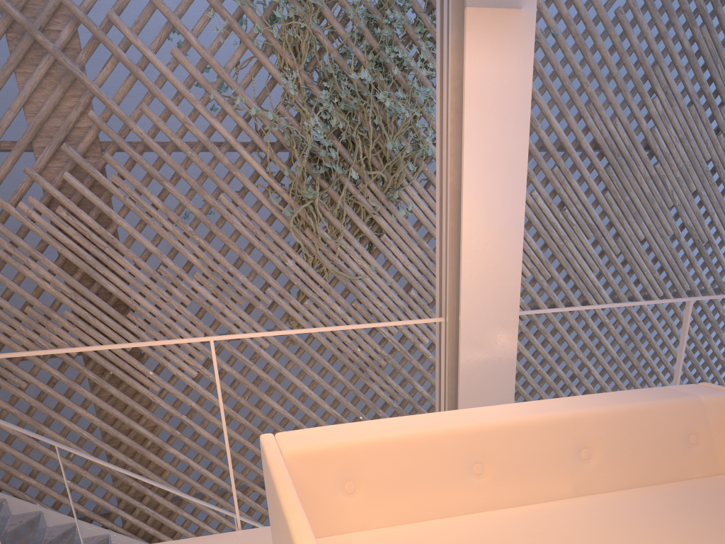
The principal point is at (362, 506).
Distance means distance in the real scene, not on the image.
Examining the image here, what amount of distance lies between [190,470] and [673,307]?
118 inches

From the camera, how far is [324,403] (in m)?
2.96

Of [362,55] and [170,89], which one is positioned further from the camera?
[170,89]

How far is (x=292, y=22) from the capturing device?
2267mm

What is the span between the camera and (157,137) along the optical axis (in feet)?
11.6

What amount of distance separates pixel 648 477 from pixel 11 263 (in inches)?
95.7

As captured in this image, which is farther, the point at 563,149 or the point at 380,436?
the point at 563,149

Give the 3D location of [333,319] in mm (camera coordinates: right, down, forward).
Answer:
(-139, -905, 2827)

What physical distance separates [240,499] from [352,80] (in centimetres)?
196

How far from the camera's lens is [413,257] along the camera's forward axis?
112 inches

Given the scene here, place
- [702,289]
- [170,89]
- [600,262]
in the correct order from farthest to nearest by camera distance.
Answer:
[702,289] > [170,89] > [600,262]

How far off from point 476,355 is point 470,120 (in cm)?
48

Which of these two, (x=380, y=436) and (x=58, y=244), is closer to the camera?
(x=380, y=436)

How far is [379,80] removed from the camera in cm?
251

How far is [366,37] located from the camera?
8.02ft

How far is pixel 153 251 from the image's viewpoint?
245 centimetres

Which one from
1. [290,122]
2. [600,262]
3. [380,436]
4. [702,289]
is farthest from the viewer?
[702,289]

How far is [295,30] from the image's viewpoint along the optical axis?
2335 mm

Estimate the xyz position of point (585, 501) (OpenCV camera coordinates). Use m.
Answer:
(0.41, -0.01, 1.07)

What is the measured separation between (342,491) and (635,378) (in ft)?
10.9

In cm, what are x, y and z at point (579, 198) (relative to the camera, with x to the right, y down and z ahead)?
(114, -162, 306)

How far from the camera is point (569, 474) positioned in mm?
1104

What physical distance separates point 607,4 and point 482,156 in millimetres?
2469
